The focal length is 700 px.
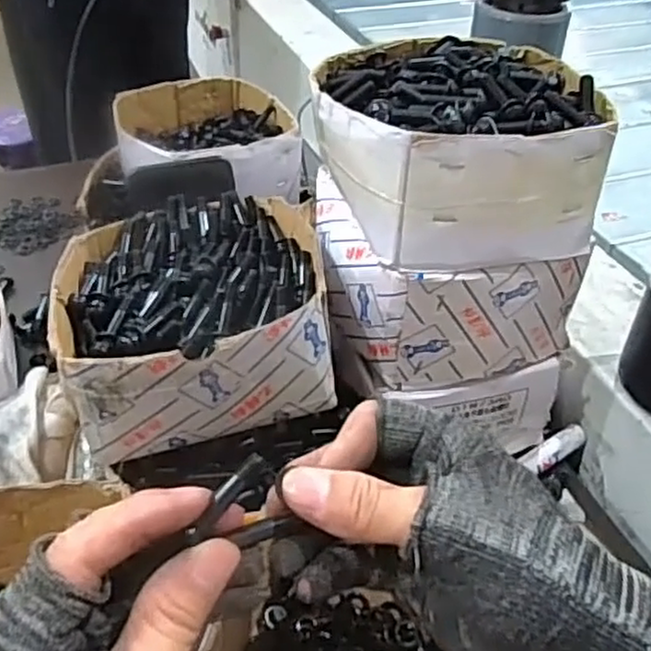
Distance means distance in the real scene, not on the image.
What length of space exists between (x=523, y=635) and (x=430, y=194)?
0.645 feet

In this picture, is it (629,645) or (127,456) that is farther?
(127,456)

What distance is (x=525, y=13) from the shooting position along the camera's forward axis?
513mm

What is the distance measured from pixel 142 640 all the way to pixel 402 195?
224mm

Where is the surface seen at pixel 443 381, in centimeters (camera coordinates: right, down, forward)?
(7.0, 3.2, 42.7)

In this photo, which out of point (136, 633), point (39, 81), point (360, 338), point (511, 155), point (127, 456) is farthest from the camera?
point (39, 81)

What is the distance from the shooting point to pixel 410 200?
0.35 meters

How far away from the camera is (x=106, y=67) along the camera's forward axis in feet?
4.14

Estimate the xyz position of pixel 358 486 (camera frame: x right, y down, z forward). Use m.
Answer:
(0.013, 0.060, 0.275)

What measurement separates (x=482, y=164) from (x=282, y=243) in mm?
150

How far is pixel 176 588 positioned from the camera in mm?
251

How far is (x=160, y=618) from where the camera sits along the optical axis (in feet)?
0.81

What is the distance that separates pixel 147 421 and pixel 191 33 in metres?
1.65

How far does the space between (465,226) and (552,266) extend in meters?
0.07

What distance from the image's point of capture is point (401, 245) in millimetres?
366

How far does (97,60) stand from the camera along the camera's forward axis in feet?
4.07

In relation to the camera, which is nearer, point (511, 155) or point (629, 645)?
point (629, 645)

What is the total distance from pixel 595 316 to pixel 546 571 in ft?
1.04

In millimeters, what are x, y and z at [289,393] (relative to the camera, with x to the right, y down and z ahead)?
(-20, 36, 392)

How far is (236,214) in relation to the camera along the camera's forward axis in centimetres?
46.2

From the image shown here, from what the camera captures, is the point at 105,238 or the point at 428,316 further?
the point at 105,238

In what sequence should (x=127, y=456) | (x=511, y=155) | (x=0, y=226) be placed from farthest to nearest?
(x=0, y=226)
(x=127, y=456)
(x=511, y=155)

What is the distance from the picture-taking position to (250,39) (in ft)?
3.79
